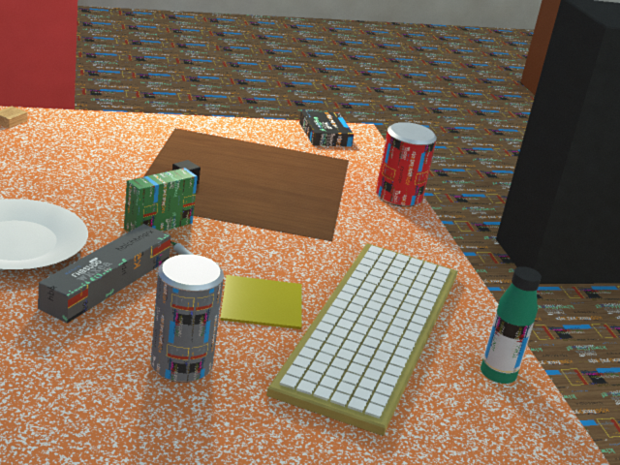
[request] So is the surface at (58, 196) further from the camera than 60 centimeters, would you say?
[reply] Yes
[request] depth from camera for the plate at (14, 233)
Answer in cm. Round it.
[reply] 122 centimeters
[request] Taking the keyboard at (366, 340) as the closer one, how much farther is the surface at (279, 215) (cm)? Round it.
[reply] 27 centimeters
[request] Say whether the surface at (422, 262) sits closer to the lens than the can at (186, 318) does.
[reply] No
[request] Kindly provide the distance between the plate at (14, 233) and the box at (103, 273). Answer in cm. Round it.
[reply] 18 centimeters
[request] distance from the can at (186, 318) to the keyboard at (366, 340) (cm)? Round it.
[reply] 23 centimeters
